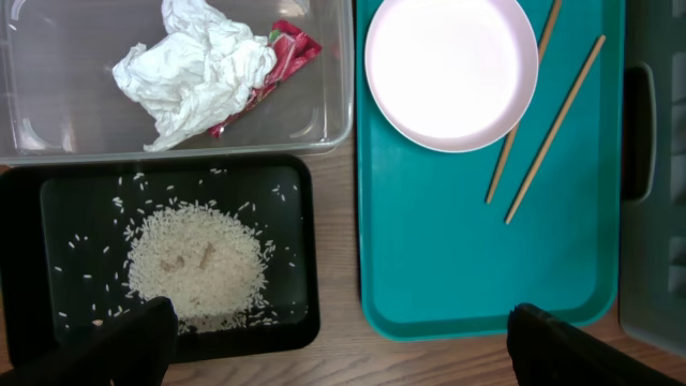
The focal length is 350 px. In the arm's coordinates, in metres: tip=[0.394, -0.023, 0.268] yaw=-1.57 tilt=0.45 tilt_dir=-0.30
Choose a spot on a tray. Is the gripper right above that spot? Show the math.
Tray: pixel (23, 247)
Going straight down, the gripper lands at: (306, 218)
Error right in the picture ≈ -0.259 m
Error up in the picture ≈ -0.025 m
Picture right, in the arm's axes = (cos(yaw), sin(yaw)) = (cos(-1.57), sin(-1.57)) = (0.001, -1.000)
Picture up, in the arm's axes = (-sin(yaw), cos(yaw)) = (1.000, 0.001)
Move = error right · picture right + error up · picture up = -0.259 · (0.001, -1.000) + (-0.025) · (1.000, 0.001) = (-0.025, 0.259) m
Goal = tip + move = (0.394, -0.023) + (-0.025, 0.259) = (0.369, 0.236) m
Length of the move = √((-0.025)² + 0.259²) = 0.260 m
Lined up (within 0.02 m)? 0.260 ≥ 0.02, so no
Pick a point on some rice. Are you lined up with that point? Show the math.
Rice: pixel (193, 266)
Going straight down, the gripper lands at: (306, 218)
Error right in the picture ≈ -0.113 m
Error up in the picture ≈ -0.049 m
Picture right, in the arm's axes = (cos(yaw), sin(yaw)) = (cos(-1.57), sin(-1.57)) = (0.001, -1.000)
Picture up, in the arm's axes = (-sin(yaw), cos(yaw)) = (1.000, 0.001)
Move = error right · picture right + error up · picture up = -0.113 · (0.001, -1.000) + (-0.049) · (1.000, 0.001) = (-0.049, 0.113) m
Goal = tip + move = (0.394, -0.023) + (-0.049, 0.113) = (0.345, 0.090) m
Length of the move = √((-0.049)² + 0.113²) = 0.123 m
Lined up (within 0.02 m)? 0.123 ≥ 0.02, so no
